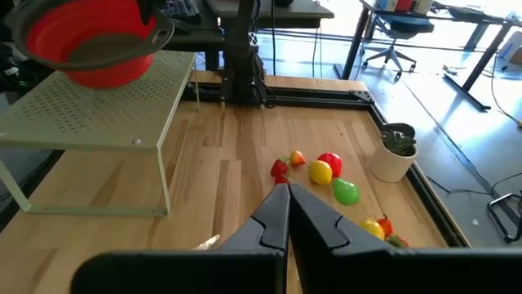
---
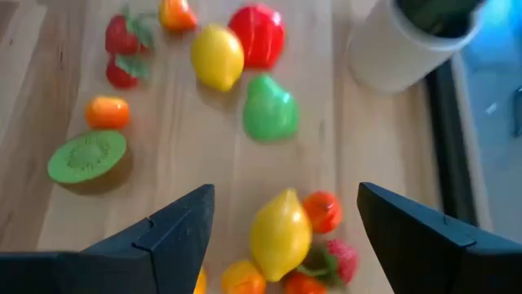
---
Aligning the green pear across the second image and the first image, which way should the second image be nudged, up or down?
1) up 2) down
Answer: 2
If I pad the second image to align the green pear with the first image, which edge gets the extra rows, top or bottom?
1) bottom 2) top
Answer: 2
